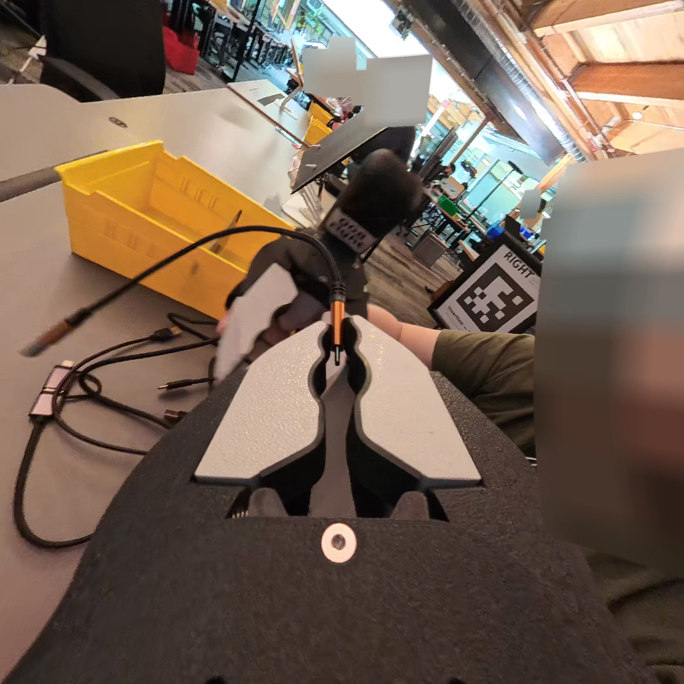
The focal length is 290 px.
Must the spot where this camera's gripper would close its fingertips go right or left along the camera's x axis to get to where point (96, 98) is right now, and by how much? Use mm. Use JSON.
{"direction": "left", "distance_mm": 686}

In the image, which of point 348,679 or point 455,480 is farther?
point 455,480

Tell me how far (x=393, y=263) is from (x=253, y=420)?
370.3 cm

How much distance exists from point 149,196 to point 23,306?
0.283 metres

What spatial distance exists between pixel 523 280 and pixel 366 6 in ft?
22.462

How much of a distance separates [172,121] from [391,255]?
3.203 m

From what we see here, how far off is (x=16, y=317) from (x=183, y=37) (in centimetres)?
522.3

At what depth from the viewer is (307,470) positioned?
0.070 meters

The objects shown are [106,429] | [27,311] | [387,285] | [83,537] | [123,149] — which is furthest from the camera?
[387,285]

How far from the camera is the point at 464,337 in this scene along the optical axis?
473 millimetres

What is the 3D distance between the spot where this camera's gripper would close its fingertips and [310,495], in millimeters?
258

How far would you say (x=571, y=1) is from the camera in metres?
3.683

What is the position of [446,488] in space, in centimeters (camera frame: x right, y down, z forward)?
(2.3, 3.2, 6.2)

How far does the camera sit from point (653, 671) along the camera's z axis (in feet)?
0.758

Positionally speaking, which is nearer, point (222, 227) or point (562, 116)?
point (222, 227)

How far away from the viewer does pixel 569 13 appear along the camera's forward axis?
3.624 metres

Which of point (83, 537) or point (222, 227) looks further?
point (222, 227)

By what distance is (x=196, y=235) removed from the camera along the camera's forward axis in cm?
50.9

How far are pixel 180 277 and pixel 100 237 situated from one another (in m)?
0.089

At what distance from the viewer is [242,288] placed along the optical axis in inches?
7.34

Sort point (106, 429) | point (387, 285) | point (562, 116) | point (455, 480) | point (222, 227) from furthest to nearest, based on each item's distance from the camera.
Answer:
point (562, 116)
point (387, 285)
point (222, 227)
point (106, 429)
point (455, 480)

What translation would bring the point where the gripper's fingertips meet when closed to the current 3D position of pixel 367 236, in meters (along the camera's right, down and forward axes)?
(0.021, -0.075, 0.082)

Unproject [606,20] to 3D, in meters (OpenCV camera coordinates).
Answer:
(2.943, -3.569, 3.189)

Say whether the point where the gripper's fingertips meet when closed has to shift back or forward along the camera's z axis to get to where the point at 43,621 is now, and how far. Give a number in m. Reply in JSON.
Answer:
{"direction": "forward", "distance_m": 0.033}

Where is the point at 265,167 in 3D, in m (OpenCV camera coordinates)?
(-0.280, -0.643, 1.056)

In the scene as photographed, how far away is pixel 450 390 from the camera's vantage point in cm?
8.8

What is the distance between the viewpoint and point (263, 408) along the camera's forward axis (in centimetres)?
8.0
